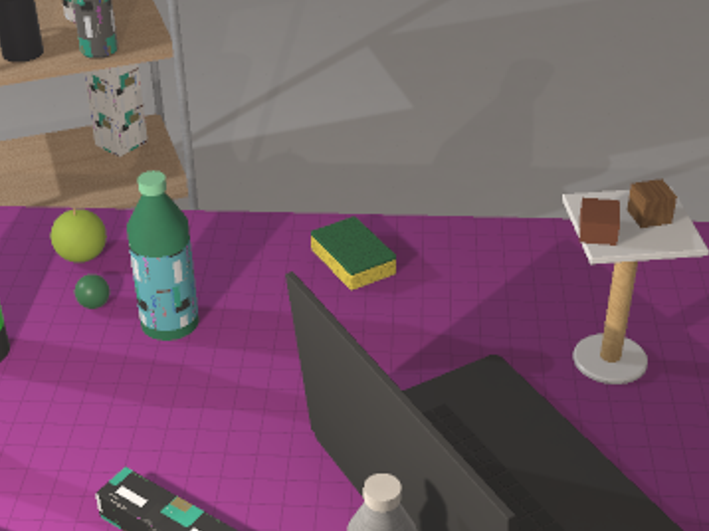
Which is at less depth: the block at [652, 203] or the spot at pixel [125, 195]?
The block at [652, 203].
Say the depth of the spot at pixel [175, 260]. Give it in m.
1.34 m.
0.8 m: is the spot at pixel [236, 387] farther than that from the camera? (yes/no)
Yes.
